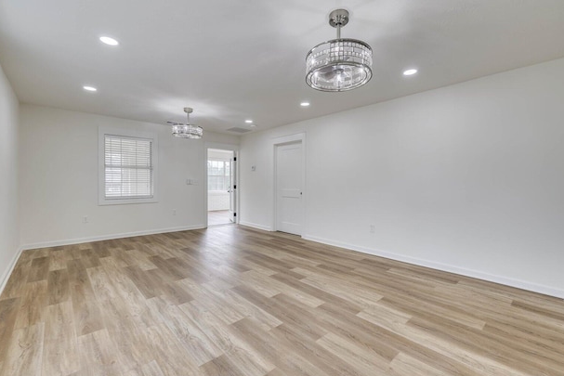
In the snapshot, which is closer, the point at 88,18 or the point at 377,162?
the point at 88,18

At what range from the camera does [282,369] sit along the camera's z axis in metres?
1.59

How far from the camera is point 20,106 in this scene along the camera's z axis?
4.23 m

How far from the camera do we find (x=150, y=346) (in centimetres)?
181

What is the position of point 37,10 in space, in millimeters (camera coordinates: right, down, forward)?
(-1847, -1341, 1939)

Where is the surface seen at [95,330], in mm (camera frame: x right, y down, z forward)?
(-1489, 1145, 2004)

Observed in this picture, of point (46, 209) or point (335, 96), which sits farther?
point (46, 209)

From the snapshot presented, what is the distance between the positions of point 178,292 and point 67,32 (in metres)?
2.63

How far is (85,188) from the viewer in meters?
4.80

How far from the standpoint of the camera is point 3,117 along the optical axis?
2.93 m

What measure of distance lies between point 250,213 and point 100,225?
3.24 m

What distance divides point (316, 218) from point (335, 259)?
4.14 feet

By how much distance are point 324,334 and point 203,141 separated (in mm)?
5460

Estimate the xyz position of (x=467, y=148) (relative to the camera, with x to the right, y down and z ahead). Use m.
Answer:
(2.36, -0.50, 3.11)

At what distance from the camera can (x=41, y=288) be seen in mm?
2796

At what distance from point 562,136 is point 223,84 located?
153 inches

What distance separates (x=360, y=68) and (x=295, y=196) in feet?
13.0

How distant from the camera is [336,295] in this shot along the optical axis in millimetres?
2605

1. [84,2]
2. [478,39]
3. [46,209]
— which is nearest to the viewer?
[84,2]

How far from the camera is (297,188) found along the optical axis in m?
5.56

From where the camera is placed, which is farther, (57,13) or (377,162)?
(377,162)

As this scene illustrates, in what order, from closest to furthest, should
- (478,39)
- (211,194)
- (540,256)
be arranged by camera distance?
1. (478,39)
2. (540,256)
3. (211,194)

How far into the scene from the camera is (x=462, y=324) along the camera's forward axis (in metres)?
2.08
